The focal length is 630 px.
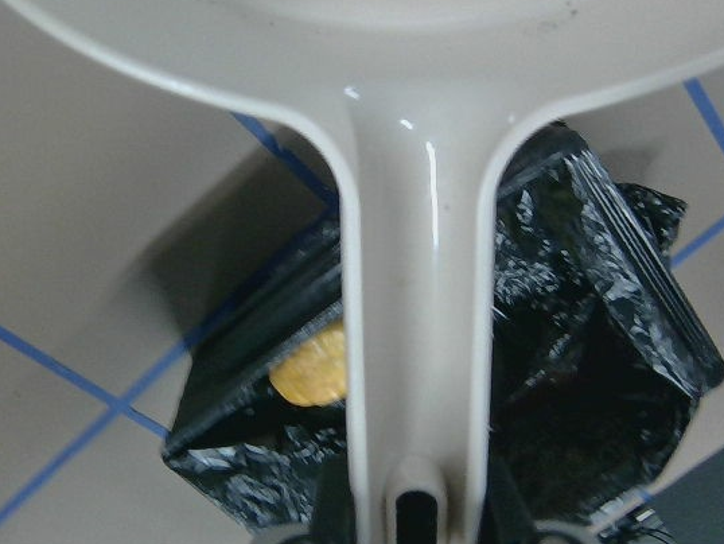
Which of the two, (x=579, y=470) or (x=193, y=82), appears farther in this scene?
(x=579, y=470)

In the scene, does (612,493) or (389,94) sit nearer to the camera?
(389,94)

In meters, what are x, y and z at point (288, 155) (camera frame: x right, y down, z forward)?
(-0.049, -0.078, 0.418)

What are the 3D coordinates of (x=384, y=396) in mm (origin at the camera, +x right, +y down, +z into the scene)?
(5, 28, 141)

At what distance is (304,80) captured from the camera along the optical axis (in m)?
0.14

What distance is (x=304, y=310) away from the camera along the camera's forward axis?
38.1 centimetres

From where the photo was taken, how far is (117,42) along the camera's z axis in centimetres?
12.1

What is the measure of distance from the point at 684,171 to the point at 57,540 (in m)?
0.61

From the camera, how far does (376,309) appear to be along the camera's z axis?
13.6cm

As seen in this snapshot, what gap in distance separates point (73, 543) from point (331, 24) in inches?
21.91

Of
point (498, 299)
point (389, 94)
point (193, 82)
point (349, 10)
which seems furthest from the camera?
point (498, 299)

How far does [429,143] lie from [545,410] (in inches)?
14.88

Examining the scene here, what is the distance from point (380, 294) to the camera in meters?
0.14

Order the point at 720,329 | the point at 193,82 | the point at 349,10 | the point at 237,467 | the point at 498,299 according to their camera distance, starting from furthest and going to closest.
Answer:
the point at 720,329
the point at 498,299
the point at 237,467
the point at 349,10
the point at 193,82

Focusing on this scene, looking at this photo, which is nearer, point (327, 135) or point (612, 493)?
point (327, 135)

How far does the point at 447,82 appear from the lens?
0.15 meters

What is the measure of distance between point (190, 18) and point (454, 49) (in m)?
0.07

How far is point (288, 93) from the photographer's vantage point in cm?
13.4

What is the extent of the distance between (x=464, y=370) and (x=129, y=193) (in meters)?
0.34

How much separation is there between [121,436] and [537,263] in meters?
0.35

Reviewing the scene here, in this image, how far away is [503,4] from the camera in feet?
0.54

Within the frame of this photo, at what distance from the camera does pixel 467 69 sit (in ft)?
0.50

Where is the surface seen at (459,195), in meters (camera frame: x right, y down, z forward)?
(0.021, -0.016, 0.133)
